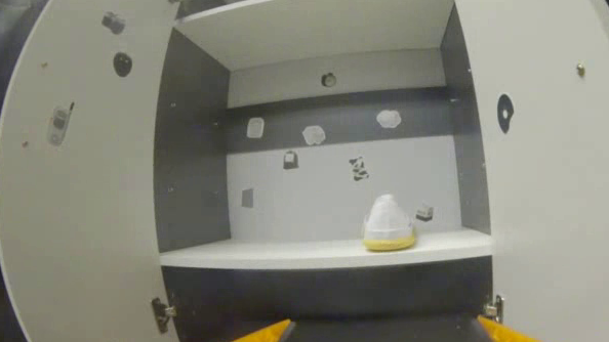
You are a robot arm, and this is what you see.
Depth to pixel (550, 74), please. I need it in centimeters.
~17 cm
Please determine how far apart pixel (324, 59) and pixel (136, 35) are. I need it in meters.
~0.42 m
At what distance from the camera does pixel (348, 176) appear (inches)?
~25 in
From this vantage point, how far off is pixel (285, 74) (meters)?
~0.71 m
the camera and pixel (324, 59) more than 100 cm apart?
nope
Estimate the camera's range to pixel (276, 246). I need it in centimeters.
~53 cm
